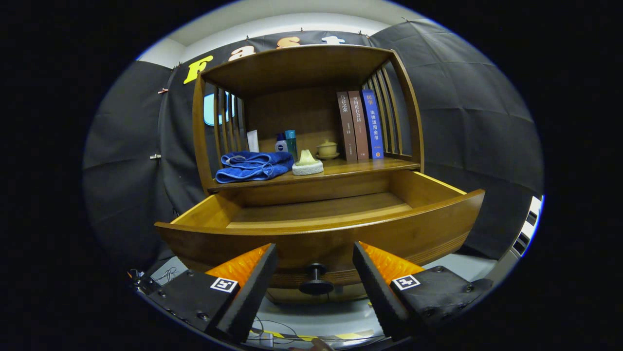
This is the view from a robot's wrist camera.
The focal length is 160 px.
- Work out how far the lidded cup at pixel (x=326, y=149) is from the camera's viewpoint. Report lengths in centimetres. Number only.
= 57.3
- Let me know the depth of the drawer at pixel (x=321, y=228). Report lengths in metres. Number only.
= 0.144
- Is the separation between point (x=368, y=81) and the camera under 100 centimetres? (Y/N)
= Y
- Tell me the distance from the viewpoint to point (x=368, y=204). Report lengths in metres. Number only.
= 0.416
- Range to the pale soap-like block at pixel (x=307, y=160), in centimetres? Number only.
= 36.8
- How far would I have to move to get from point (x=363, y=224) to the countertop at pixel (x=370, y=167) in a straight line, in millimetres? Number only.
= 249
